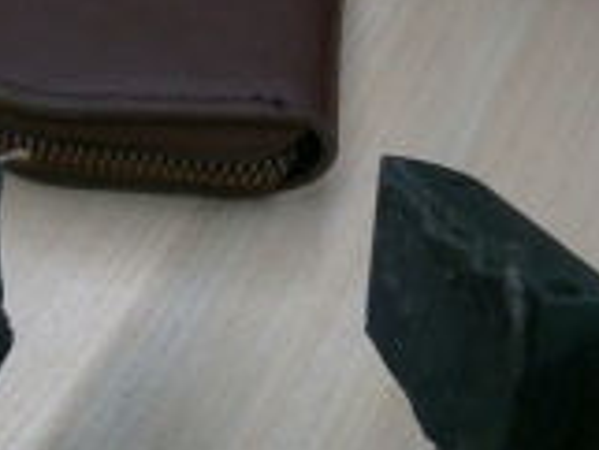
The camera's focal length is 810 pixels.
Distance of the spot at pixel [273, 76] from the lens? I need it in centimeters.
Around 14.8 centimeters.
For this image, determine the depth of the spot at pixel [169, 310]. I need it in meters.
Around 0.147 meters.
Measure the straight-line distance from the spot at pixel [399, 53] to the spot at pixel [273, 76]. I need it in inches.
Around 2.2 inches.
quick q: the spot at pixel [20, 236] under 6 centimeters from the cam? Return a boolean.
False
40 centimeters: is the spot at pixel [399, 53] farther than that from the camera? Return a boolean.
False
